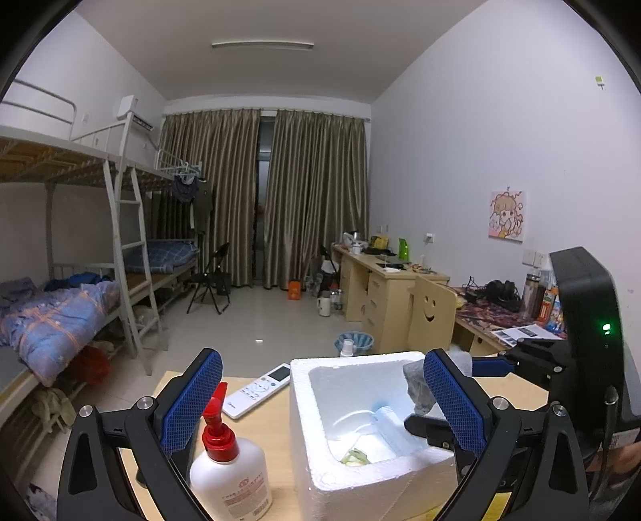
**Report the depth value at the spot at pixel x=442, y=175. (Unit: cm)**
Roughly 176.9 centimeters from the viewpoint.

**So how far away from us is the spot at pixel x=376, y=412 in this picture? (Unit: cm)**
Roughly 29.5 centimeters.

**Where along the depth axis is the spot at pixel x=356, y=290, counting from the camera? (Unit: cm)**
Its depth is about 252.4 centimeters.

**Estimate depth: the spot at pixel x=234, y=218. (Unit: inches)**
That's 129.7 inches.

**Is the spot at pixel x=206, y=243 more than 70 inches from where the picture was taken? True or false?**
True

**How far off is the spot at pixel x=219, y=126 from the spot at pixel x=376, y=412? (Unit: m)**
About 3.930 meters.

